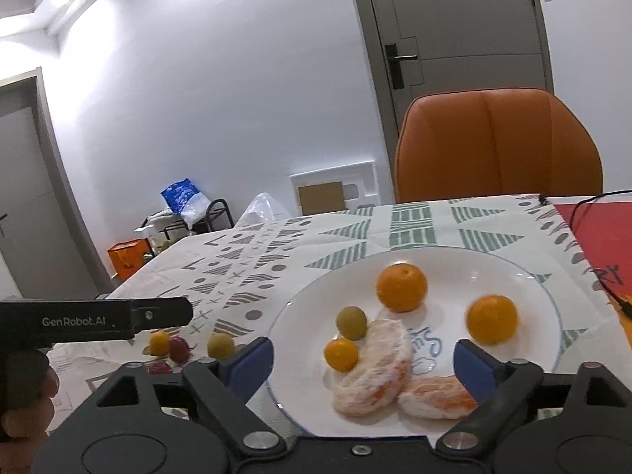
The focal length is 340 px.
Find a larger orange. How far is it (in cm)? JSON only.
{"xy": [401, 284], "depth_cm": 27.4}
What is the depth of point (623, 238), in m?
0.325
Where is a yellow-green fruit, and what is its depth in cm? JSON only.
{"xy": [350, 319], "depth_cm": 26.2}
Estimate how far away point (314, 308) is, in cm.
28.0
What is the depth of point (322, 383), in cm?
22.9
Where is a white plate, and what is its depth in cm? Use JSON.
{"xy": [461, 276], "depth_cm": 28.2}
